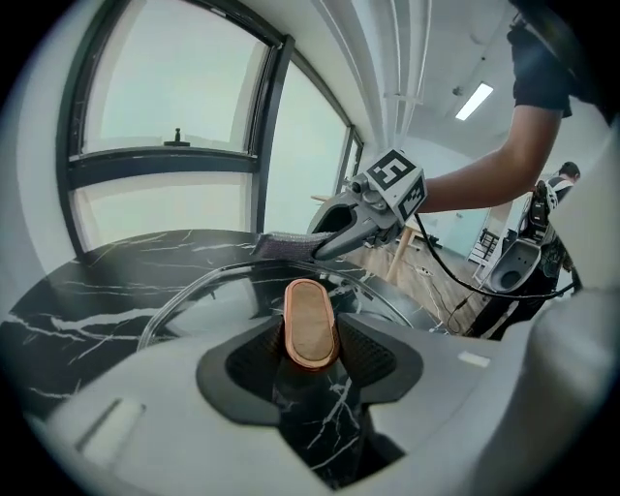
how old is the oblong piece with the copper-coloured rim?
Can't tell its age from the photo.
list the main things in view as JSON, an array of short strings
["black marble-patterned table", "clear glass item", "oblong copper-rimmed piece", "gripper jaws", "second gripper with black and white markers", "greyish cloth", "windows", "people", "ceiling light"]
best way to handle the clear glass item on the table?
Gently, no knocks or hard squeezing.
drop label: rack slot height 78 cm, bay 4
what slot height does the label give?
78 cm
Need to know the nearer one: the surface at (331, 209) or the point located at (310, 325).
Of the surface at (331, 209) and the point located at (310, 325), nearest the camera position is the point located at (310, 325).
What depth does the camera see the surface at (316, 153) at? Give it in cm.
The distance from the camera to the surface at (316, 153) is 142.8 cm.
